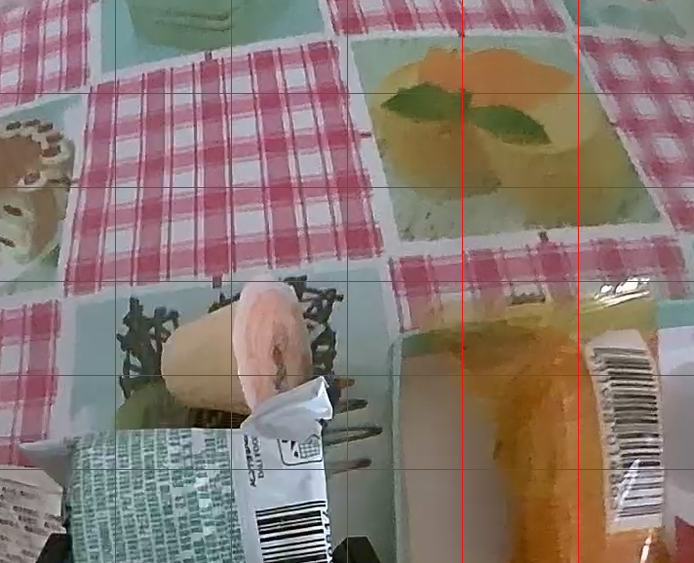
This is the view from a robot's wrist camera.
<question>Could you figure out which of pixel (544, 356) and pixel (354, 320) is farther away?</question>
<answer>Pixel (354, 320) lies farther out.</answer>
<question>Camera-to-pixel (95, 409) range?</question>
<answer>7.5 inches from the camera.</answer>
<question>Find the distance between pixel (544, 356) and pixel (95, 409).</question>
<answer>Close to 5.8 inches.</answer>
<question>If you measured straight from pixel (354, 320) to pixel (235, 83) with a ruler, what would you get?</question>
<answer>Roughly 5.2 inches in a straight line.</answer>
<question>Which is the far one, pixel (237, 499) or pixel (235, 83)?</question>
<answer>Pixel (235, 83) is farther.</answer>
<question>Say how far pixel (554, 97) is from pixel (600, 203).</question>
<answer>It comes to 2.4 inches.</answer>
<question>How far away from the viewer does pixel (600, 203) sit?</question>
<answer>Somewhere near 9.1 inches.</answer>
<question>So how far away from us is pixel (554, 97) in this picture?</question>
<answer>Pixel (554, 97) sits about 10.3 inches away.</answer>
